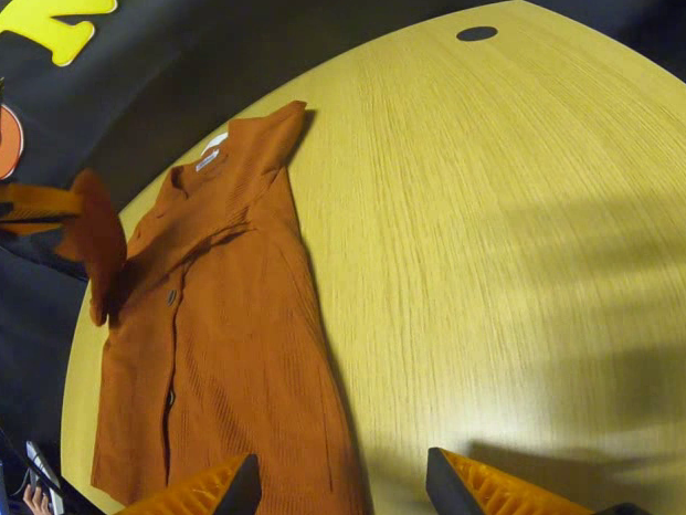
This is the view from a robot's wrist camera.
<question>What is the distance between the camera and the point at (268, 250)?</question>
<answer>~31.0 cm.</answer>
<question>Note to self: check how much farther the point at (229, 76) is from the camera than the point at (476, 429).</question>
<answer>~37.7 cm.</answer>
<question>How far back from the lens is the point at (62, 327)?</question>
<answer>~88.9 cm.</answer>
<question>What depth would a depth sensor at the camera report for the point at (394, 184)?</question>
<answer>~27.3 cm.</answer>
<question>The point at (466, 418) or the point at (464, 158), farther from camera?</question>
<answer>The point at (464, 158).</answer>
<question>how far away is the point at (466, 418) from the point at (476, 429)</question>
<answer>~0.9 cm.</answer>
